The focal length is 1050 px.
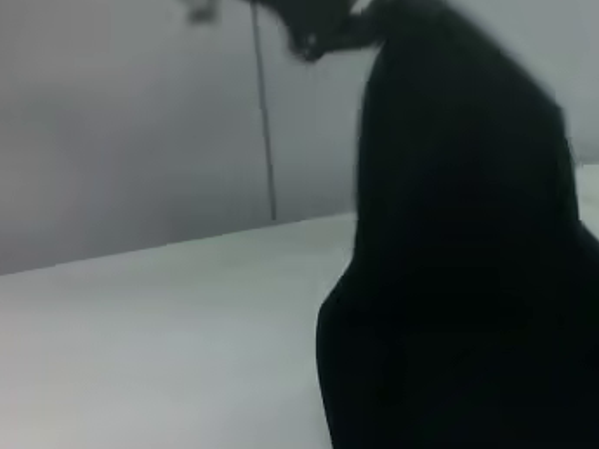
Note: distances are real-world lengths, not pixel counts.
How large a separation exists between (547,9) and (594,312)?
379mm

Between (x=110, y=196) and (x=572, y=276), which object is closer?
(x=572, y=276)

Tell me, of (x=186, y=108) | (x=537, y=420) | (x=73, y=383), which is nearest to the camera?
(x=537, y=420)

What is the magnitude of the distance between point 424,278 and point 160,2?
33.1 centimetres

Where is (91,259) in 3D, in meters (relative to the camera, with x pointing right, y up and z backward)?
(-0.143, -0.024, -0.749)

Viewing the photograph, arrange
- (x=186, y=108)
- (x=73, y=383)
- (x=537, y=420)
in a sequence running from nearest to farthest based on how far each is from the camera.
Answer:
(x=537, y=420) < (x=73, y=383) < (x=186, y=108)

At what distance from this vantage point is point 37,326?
0.63m

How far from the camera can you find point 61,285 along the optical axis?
700 millimetres

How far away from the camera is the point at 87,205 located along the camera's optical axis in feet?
2.63

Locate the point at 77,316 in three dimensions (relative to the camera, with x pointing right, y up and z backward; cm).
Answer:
(-13.1, -5.4, -64.5)

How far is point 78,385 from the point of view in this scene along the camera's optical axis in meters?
0.55

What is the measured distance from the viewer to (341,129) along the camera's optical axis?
2.744 ft

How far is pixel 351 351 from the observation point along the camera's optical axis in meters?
0.54

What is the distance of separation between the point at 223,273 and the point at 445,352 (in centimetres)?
21.4

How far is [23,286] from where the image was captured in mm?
702

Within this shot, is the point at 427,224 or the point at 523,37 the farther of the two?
the point at 523,37

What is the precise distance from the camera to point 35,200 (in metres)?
0.79

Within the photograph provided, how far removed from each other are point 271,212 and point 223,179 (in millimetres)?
48

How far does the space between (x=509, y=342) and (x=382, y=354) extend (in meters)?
0.06

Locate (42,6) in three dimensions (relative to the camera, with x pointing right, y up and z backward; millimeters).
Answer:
(-179, 154, -757)

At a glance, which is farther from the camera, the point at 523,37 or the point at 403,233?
the point at 523,37

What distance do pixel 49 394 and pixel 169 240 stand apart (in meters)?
0.29

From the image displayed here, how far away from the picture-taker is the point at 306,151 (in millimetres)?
834
